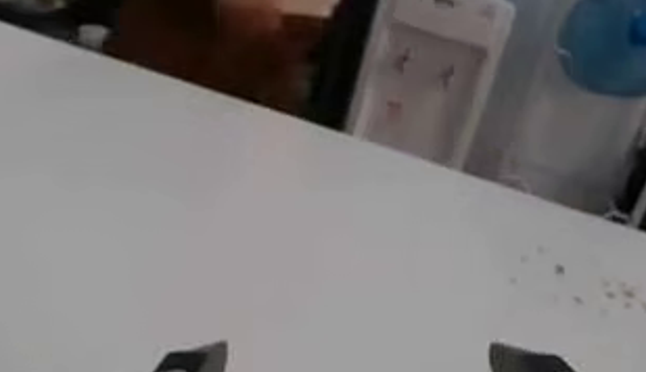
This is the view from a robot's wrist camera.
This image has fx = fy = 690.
[INFO] the point at (187, 287) z distance from camera: 0.393 metres
[INFO] depth at the point at (563, 105): 1.903 metres
[INFO] viewer distance to the point at (59, 199): 0.445 metres
